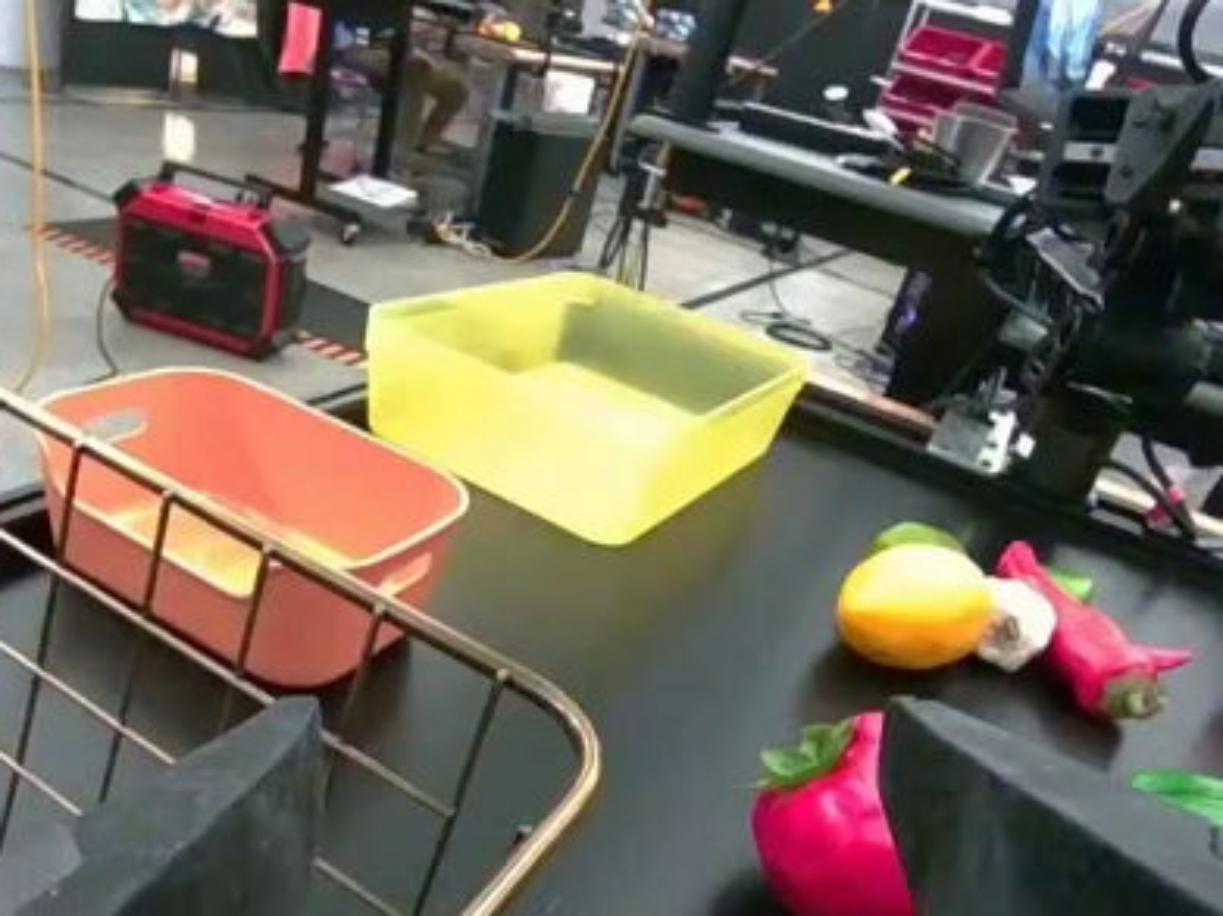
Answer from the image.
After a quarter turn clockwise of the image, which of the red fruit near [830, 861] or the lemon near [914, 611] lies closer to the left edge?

The red fruit

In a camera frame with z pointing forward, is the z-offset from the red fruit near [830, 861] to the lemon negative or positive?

Positive

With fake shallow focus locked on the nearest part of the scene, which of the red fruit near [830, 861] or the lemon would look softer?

The lemon

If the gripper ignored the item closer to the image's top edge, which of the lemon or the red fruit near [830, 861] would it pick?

The red fruit

